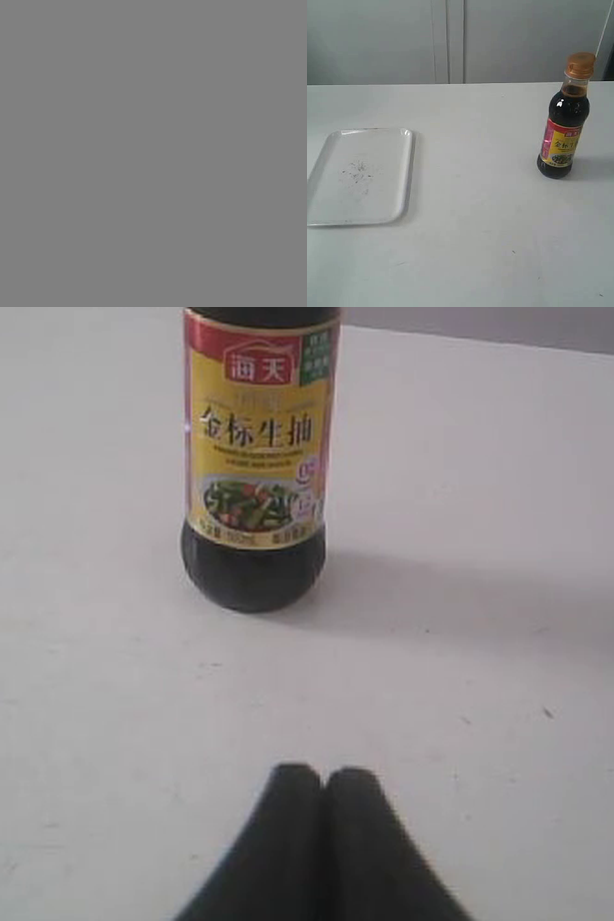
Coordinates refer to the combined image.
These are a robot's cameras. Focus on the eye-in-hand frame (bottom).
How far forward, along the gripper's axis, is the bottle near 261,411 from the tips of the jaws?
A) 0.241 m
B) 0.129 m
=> A)
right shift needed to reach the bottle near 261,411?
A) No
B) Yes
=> A)
